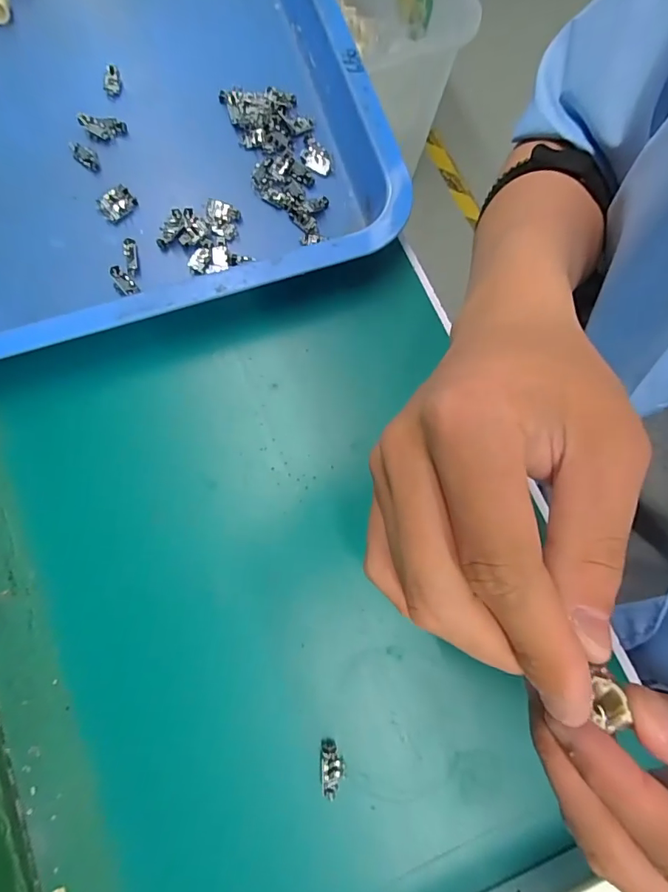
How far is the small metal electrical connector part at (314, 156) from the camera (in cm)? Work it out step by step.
Edges: (304, 142), (332, 170)
Real span ≈ 3.0 cm
Apparent span = √((332 - 304)² + (170 - 142)²) = 40 px
Focal length ≈ 460 px
Depth = focal length × real span / apparent span = 460 × 3.0 / 40 = 34.5 cm
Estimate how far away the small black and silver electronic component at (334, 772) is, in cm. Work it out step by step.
Edges: (332, 738), (332, 800)
Real span ≈ 3.4 cm
Apparent span = 800 - 738 = 62 px
Depth = focal length × real span / apparent span = 460 × 3.4 / 62 = 25.2 cm
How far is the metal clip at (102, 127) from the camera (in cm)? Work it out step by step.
Edges: (78, 122), (127, 129)
Real span ≈ 3.7 cm
Apparent span = √((127 - 78)² + (129 - 122)²) = 49 px
Depth = focal length × real span / apparent span = 460 × 3.7 / 49 = 34.7 cm
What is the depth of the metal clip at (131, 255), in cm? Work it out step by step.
Edges: (129, 237), (133, 277)
Real span ≈ 2.8 cm
Apparent span = √((133 - 129)² + (277 - 237)²) = 40 px
Depth = focal length × real span / apparent span = 460 × 2.8 / 40 = 32.2 cm
